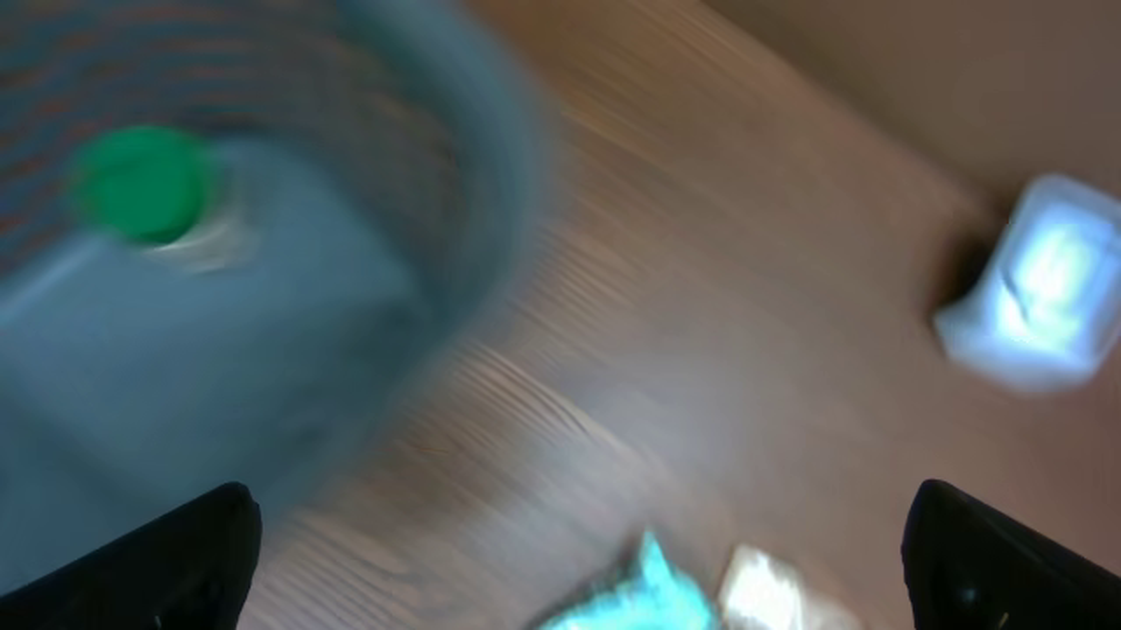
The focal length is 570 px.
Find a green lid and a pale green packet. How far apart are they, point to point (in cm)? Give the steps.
Green lid: pixel (146, 172), depth ≈ 31.6 cm
Pale green packet: pixel (655, 601), depth ≈ 41.6 cm
Gap across the image ≈ 41.9 cm
Depth gap = 41.6 - 31.6 = 10.0 cm
Straight-line distance = √(gap across the image² + depth gap²) = √(41.9² + 10.0²) = 43.1 cm
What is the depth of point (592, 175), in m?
0.481
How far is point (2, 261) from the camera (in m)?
0.350
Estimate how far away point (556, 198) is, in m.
0.472
